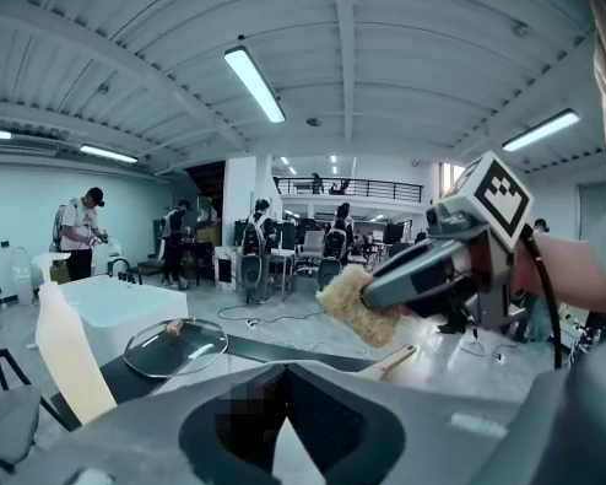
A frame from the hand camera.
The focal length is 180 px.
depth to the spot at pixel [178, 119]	2.27 meters
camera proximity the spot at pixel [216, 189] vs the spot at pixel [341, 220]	The spot at pixel [341, 220]
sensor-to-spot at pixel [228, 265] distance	2.97 meters
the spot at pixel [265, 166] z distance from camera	3.22 meters
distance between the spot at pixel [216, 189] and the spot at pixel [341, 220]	3.27 meters
